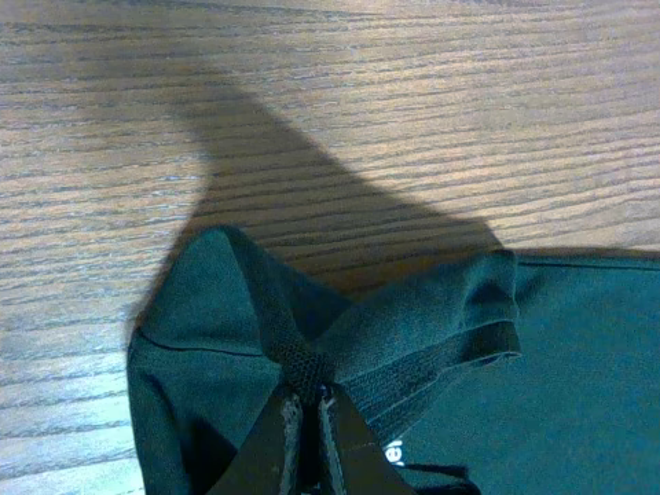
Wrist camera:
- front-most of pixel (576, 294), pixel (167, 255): pixel (167, 255)
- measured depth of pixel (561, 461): 26 centimeters
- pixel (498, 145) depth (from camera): 24 centimeters
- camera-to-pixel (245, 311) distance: 20 centimeters
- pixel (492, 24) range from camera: 23 centimeters
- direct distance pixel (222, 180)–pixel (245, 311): 6 centimeters
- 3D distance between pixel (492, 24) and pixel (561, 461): 25 centimeters
